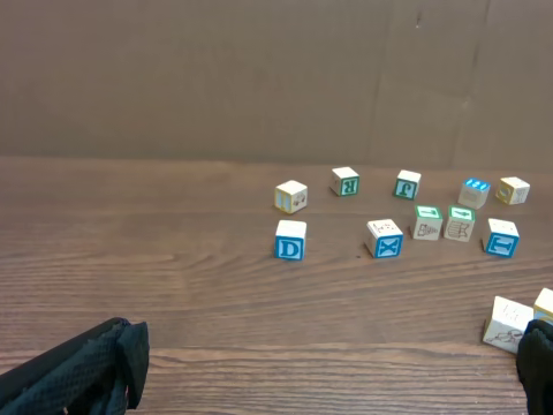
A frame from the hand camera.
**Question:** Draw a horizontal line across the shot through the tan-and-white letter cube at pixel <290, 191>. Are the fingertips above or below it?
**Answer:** The fingertips appear below the tan-and-white letter cube at pixel <290, 191> in the shot.

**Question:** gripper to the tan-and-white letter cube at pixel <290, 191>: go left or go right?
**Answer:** Left, I think.

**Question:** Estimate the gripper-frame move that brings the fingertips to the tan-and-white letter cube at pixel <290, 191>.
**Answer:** Move the gripper 3.5 centimetres to the left, 11.4 centimetres down and 35.6 centimetres forward.

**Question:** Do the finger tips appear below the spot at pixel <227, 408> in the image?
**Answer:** Nope.

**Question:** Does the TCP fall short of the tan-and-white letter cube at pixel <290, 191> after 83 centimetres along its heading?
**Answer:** Nope

